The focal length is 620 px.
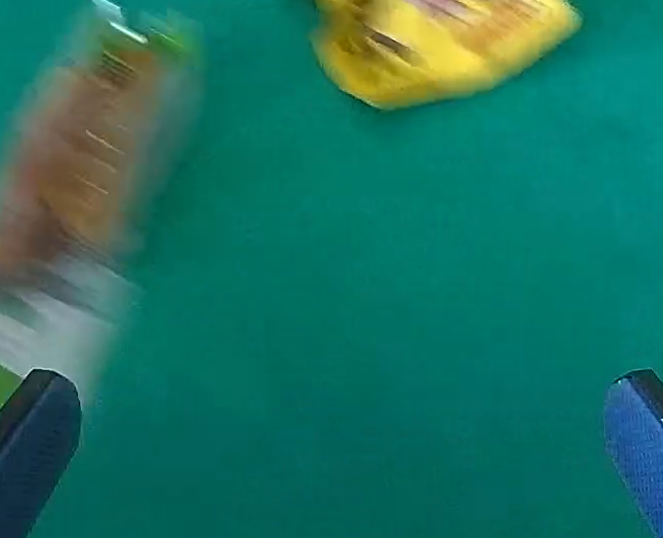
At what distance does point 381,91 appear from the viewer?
0.567 ft

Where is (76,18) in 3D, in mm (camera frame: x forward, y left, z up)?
(202, 95, 90)

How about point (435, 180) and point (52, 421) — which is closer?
point (52, 421)

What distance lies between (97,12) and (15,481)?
0.17 meters

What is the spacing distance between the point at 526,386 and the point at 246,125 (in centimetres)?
10.6

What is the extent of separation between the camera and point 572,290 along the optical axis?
15.1 cm

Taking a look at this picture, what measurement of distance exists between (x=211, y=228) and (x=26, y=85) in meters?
0.10

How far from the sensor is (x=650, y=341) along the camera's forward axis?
0.14 m

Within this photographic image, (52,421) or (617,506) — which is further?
(617,506)

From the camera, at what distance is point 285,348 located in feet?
0.51

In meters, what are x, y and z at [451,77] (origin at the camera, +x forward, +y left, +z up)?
(0.171, -0.035, 0.055)

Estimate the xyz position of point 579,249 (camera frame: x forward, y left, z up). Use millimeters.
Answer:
(154, -65, 4)

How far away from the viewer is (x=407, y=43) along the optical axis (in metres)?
0.17

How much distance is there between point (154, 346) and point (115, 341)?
11 mm

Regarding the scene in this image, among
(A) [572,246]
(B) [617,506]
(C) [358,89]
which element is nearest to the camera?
(B) [617,506]

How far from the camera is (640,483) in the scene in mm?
93

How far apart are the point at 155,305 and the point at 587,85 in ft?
0.46

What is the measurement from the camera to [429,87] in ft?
0.57

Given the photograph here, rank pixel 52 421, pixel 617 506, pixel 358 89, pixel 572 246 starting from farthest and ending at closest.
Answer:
1. pixel 358 89
2. pixel 572 246
3. pixel 617 506
4. pixel 52 421

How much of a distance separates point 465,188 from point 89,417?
0.387 ft

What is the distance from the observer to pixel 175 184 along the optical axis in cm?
17.4

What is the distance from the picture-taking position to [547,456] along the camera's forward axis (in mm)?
139
